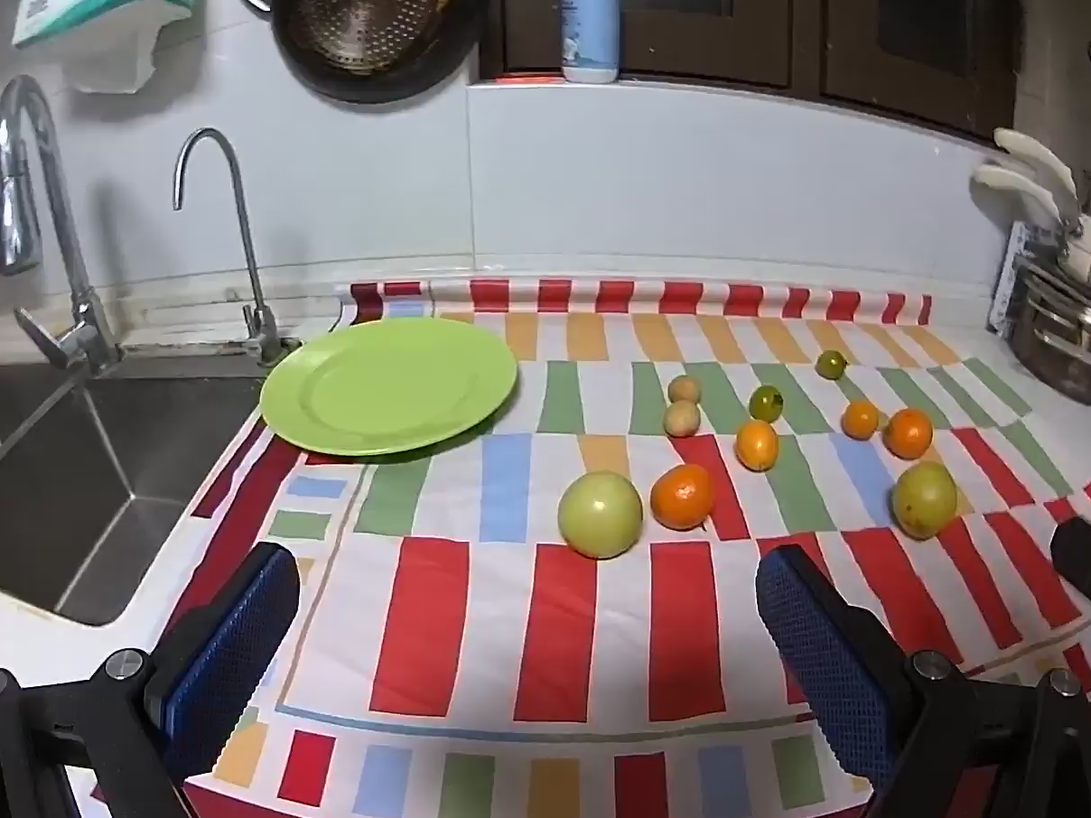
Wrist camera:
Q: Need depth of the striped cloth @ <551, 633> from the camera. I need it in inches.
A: Somewhere near 10.6 inches.
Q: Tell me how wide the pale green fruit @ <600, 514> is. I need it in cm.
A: It measures about 4.9 centimetres.
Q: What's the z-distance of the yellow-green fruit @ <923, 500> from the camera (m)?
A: It's about 0.287 metres away.
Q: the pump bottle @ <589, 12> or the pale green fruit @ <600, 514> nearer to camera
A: The pale green fruit is the nearer one.
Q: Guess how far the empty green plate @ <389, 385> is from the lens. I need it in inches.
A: Its depth is about 18.8 inches.
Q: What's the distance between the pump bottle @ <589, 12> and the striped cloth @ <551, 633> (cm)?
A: 54.5 centimetres or so.
